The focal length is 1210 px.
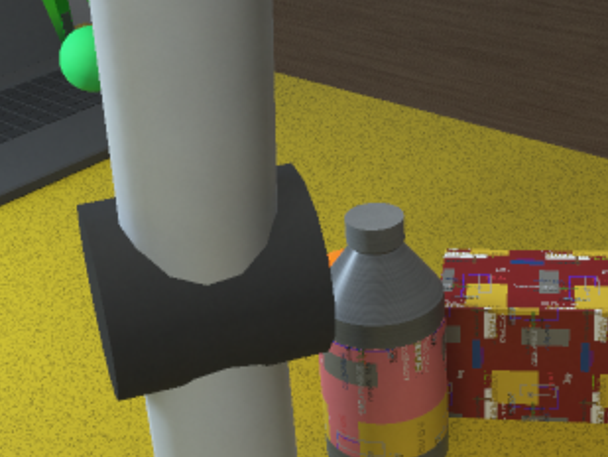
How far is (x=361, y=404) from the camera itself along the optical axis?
62.5 centimetres

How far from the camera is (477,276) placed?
0.683 meters

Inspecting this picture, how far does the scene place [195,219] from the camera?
0.425 metres

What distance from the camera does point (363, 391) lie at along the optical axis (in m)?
0.621

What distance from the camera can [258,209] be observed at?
438 mm

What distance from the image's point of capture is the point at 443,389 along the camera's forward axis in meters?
0.642
